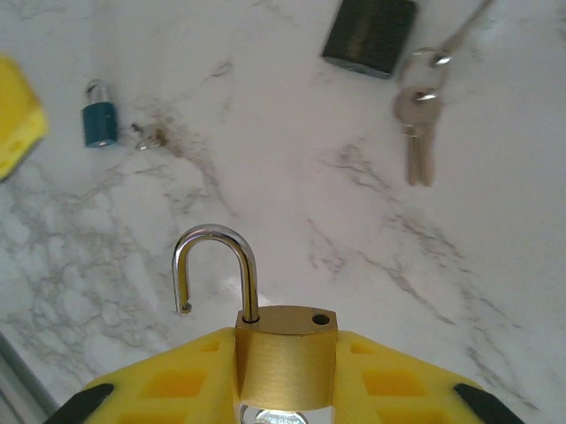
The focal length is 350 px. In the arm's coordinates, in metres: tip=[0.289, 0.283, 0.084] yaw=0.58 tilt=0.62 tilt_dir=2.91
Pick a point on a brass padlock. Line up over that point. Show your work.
Brass padlock: pixel (285, 354)
Going straight down, the gripper lands at: (285, 349)
Gap right in the image ≈ 0.005 m
Gap up in the image ≈ 0.003 m
Image right, in the arm's axes = (cos(yaw), sin(yaw)) = (cos(0.58), sin(0.58)) = (0.836, 0.548)
Image up, in the arm's axes = (-sin(yaw), cos(yaw)) = (-0.548, 0.836)
Move = gap right · image right + gap up · image up = 0.005 · (0.836, 0.548) + 0.003 · (-0.548, 0.836) = (0.003, 0.005) m
Target = tip + move = (0.289, 0.283) + (0.003, 0.005) = (0.292, 0.288) m
Distance to move = √(0.003² + 0.005²) = 0.006 m
Lined up to begin with (within 0.02 m)? 0.006 < 0.02, so yes
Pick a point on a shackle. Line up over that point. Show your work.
Shackle: pixel (217, 236)
Going straight down, the gripper lands at: (285, 349)
Gap right in the image ≈ -0.010 m
Gap up in the image ≈ 0.030 m
Image right, in the arm's axes = (cos(yaw), sin(yaw)) = (cos(0.58), sin(0.58)) = (0.836, 0.548)
Image up, in the arm's axes = (-sin(yaw), cos(yaw)) = (-0.548, 0.836)
Move = gap right · image right + gap up · image up = -0.010 · (0.836, 0.548) + 0.030 · (-0.548, 0.836) = (-0.025, 0.020) m
Target = tip + move = (0.289, 0.283) + (-0.025, 0.020) = (0.264, 0.303) m
Distance to move = √((-0.025)² + 0.020²) = 0.032 m
Lined up to begin with (within 0.02 m)? 0.032 ≥ 0.02, so no
